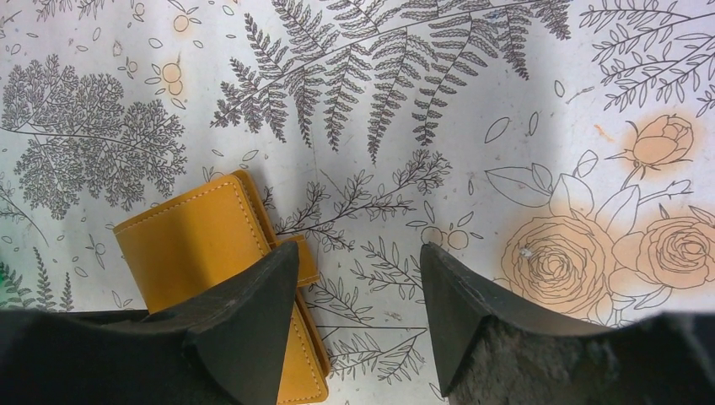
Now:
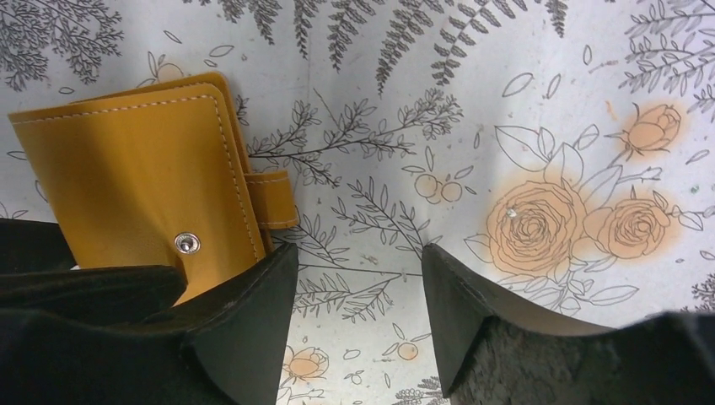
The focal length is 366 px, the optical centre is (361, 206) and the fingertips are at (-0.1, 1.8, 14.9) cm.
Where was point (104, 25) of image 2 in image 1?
[176, 155]
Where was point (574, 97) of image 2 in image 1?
[558, 128]
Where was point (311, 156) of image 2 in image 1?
[326, 226]
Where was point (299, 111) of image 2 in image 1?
[312, 190]
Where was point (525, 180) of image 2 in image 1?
[531, 217]
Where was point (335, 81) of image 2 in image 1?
[335, 160]
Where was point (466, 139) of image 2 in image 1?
[460, 188]
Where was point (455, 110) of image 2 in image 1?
[443, 163]
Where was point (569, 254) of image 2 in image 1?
[608, 290]
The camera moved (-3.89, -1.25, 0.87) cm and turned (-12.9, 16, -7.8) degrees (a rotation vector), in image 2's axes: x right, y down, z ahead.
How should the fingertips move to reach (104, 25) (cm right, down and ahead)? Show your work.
Match in image 1: (176, 155)
Lens distortion: small
Without the rotation = (176, 155) rotated by (12.9, -16, 7.8) degrees = (18, 2)
Shift in x = 18 - 104 = -86 px
Pixels from centre = 18 - 361 = -343 px
Depth = (focal length * move right - pixels from centre * move ahead) / shift = (366 * (-3.89) - (-343) * 0.87) / (-86) = (-1423.74 - (-298.41)) / (-86) = -1125.33 / (-86) = 13.1 cm
Right of the camera = (x - centre x) * depth / focal length = (104 - 361) * 13.1 / 366 = -9.2 cm
Down from the camera = (y - centre y) * depth / focal length = (25 - 206) * 13.1 / 366 = -6.5 cm
Offset = (right, down, depth) - fingertips = (-9.2, -6.5, 13.1) - (-0.1, 1.8, 14.9) = (-9.1, -8.3, -1.8) cm
If I closed now, would that point be between the fingertips? no
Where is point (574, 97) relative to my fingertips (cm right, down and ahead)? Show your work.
Match in image 1: (558, 128)
Lens distortion: small
Without the rotation = (558, 128) rotated by (12.9, -16, 7.8) degrees = (462, 70)
Shift in x = 462 - 574 = -112 px
Pixels from centre = 462 - 361 = 101 px
Depth = (focal length * move right - pixels from centre * move ahead) / shift = (366 * (-3.89) - 101 * 0.87) / (-112) = (-1423.74 - 87.87) / (-112) = -1511.61 / (-112) = 13.5 cm
Right of the camera: about 8.0 cm
Down from the camera: about -4.1 cm
Offset = (right, down, depth) - fingertips = (8.0, -4.1, 13.5) - (-0.1, 1.8, 14.9) = (8.1, -5.9, -1.4) cm
If I closed now, would that point be between the fingertips? no
